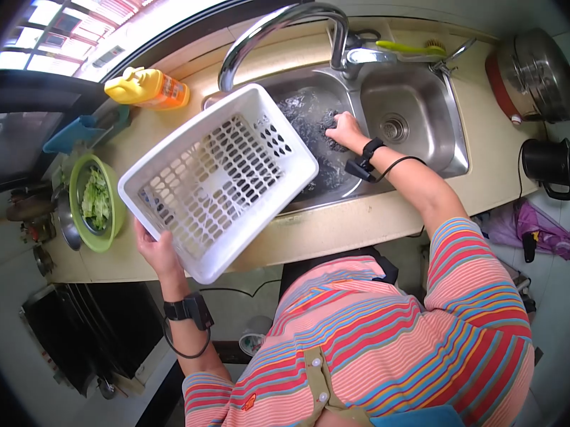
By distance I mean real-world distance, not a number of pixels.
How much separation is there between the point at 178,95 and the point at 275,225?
42.6 centimetres

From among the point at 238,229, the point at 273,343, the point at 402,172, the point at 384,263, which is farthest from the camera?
the point at 238,229

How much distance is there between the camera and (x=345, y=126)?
46.7 cm

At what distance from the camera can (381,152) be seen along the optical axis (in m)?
0.396

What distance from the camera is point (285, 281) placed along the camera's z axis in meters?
0.687

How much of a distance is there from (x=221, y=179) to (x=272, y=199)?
0.147 m

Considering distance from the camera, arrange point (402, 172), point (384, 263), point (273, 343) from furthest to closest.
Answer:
point (384, 263), point (402, 172), point (273, 343)

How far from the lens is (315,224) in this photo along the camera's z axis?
54.6 centimetres

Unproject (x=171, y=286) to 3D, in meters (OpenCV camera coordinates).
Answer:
(-0.196, 0.125, 0.325)

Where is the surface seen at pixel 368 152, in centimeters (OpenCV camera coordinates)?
(16.7, -12.4, 40.6)

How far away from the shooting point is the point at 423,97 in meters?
0.543

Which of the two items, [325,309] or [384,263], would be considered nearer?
[325,309]

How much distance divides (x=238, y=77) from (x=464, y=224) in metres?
0.581

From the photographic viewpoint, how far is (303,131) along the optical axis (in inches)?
24.26

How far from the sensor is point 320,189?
0.654m

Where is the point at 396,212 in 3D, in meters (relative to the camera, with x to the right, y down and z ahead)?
(0.289, -0.003, 0.519)

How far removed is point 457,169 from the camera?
1.582ft

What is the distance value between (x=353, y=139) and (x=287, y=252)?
0.325 metres

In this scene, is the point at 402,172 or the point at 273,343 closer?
the point at 273,343

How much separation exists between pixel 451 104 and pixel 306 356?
2.342ft

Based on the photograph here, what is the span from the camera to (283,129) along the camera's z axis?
48.6cm

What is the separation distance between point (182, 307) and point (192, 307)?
0.085 ft
